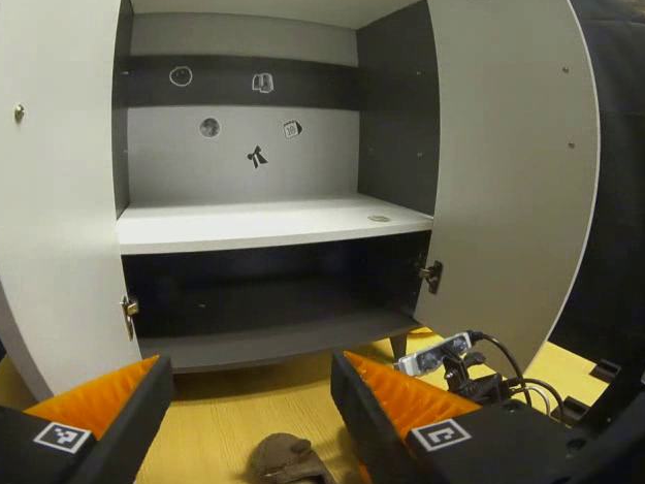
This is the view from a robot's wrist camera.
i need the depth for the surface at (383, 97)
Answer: 60.8 centimetres
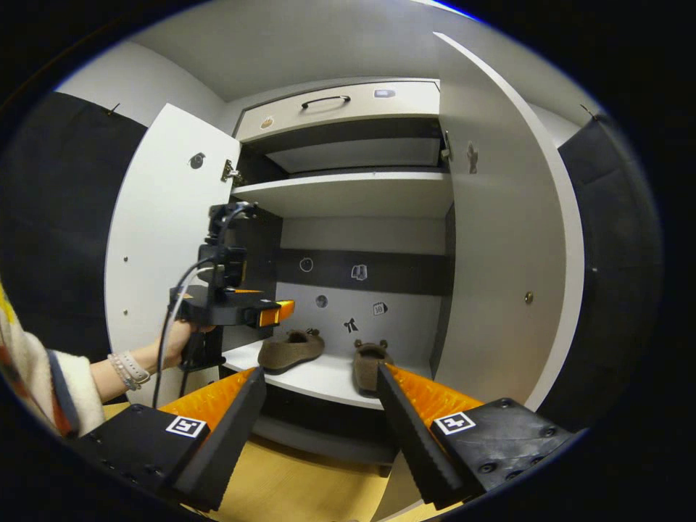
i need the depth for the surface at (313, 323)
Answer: 68.0 centimetres
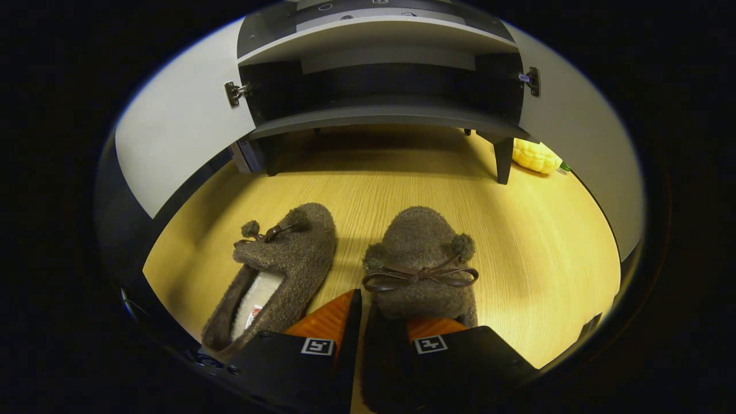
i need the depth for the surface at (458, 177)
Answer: 28.6 centimetres
